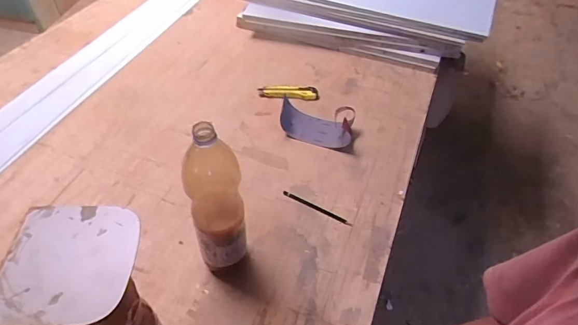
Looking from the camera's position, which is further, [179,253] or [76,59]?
[76,59]

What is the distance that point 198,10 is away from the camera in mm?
1431

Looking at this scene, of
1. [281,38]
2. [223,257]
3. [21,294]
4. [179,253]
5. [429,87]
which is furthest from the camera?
[281,38]

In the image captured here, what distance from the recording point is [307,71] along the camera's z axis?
3.898 ft

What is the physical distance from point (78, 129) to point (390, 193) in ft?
2.544

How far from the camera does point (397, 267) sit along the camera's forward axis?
177.7cm

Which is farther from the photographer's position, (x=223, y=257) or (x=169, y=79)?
(x=169, y=79)

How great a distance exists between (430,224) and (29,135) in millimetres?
1627

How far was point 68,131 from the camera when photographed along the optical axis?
3.290ft

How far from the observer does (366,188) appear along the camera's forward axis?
0.895 metres

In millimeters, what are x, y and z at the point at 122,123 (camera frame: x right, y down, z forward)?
(-427, -99, 1035)

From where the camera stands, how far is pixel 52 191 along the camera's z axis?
34.58 inches

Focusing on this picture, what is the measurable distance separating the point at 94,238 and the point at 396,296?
1.402 metres

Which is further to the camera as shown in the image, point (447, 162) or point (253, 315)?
point (447, 162)

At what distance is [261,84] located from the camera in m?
1.138

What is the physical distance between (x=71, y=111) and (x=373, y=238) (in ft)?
2.797

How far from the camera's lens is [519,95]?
2.330 metres

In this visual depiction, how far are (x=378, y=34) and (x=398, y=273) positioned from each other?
1.065 meters

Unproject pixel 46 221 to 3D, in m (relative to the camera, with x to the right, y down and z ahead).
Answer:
(-0.257, 0.063, 0.427)

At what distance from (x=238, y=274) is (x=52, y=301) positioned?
16.48 inches

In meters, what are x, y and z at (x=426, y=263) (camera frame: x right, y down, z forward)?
(0.612, 0.453, 1.796)

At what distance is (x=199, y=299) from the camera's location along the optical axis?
722 mm

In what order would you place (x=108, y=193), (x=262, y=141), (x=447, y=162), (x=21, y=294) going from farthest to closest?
(x=447, y=162), (x=262, y=141), (x=108, y=193), (x=21, y=294)
